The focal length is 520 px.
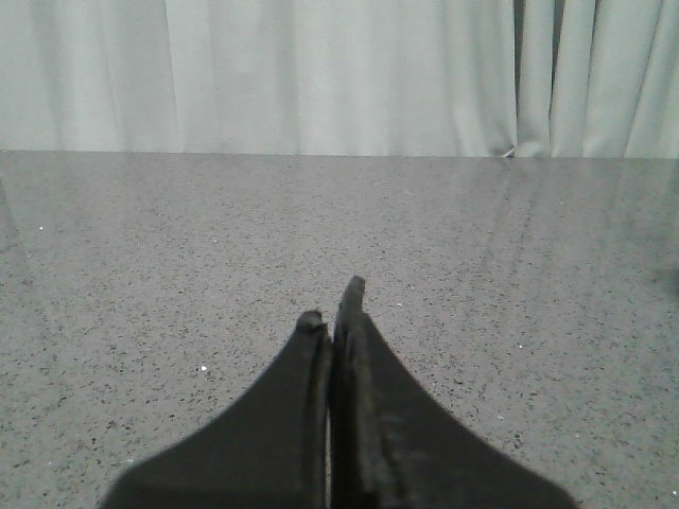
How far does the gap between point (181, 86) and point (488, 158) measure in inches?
19.18

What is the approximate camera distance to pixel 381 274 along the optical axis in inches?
18.99

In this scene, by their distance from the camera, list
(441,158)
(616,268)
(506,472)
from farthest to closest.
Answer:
(441,158), (616,268), (506,472)

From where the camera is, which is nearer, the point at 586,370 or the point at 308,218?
the point at 586,370

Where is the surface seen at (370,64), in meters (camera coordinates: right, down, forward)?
(0.045, -0.249, 0.780)

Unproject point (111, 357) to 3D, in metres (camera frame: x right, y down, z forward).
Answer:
(-0.160, 0.089, 0.367)

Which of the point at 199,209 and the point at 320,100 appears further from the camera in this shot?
the point at 320,100

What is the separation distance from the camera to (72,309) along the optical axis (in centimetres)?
42.2

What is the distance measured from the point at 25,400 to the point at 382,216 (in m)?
0.39

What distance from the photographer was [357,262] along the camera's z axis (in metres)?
0.50

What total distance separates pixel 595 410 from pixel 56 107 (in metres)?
0.81

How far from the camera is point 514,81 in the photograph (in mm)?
777

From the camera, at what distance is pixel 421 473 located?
62 mm

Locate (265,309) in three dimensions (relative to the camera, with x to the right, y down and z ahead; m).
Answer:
(-0.061, 0.064, 0.426)

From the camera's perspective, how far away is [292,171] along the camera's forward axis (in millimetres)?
754

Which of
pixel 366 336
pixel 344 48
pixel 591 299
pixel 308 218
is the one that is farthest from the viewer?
pixel 344 48

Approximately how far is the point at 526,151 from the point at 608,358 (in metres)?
0.52

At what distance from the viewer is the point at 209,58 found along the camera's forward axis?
0.77 m

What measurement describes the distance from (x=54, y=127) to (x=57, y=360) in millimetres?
570

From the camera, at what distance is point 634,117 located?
0.82m

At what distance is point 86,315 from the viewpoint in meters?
0.41

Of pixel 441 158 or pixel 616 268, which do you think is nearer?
pixel 616 268

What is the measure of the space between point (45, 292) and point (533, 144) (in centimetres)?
70.4
